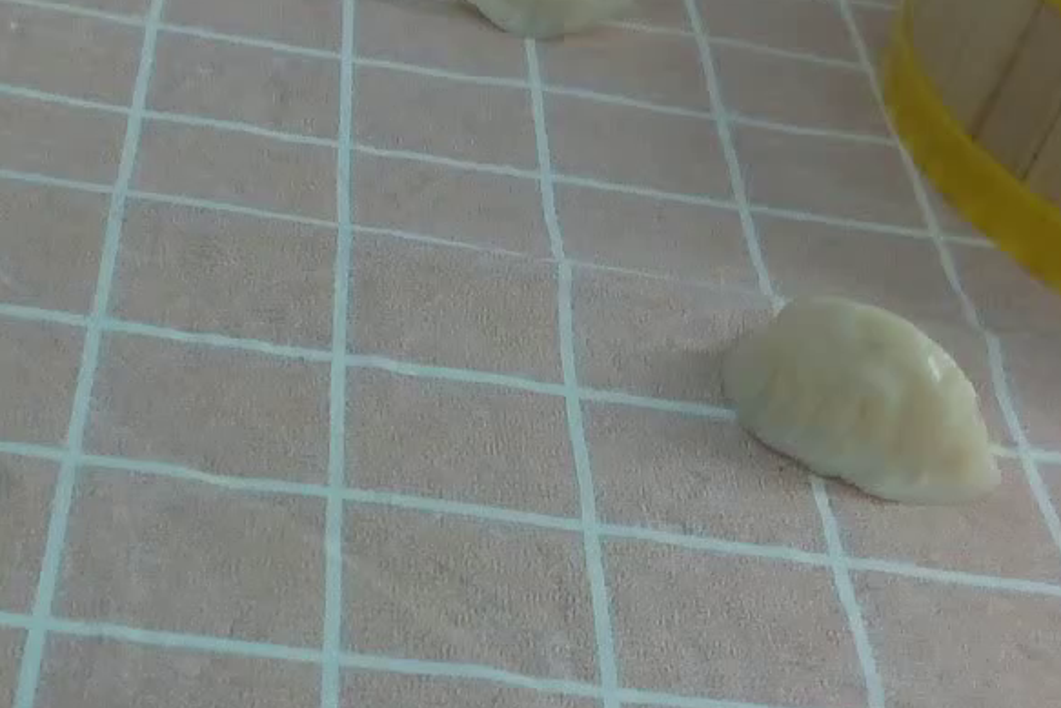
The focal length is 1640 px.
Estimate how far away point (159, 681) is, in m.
0.259
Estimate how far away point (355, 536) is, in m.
0.289
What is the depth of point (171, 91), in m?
0.381
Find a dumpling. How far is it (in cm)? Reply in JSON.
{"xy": [848, 390], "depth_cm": 32.2}
